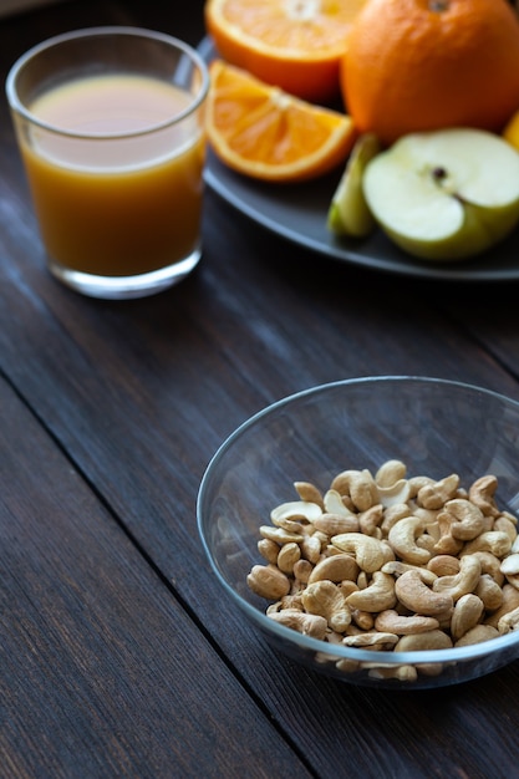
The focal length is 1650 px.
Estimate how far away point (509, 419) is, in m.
0.582
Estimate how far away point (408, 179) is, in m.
0.668
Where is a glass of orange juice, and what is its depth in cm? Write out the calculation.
Pixel: (113, 156)
Opposite edges: (98, 29), (131, 295)
Size in pixels = √((131 − 98)² + (295 − 29)²) = 268 px
True size ≈ 10.7 cm
Depth = focal length × true size ÷ size in pixels = 1650 × 10.7 ÷ 268 = 65.9 cm
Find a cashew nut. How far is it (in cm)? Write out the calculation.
Pixel: (403, 624)
Opposite edges: (375, 621), (438, 626)
Size in pixels = √((438 − 375)² + (626 − 621)²) = 63 px
True size ≈ 2.0 cm
Depth = focal length × true size ÷ size in pixels = 1650 × 2.0 ÷ 63 = 52.4 cm
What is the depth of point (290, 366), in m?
0.646
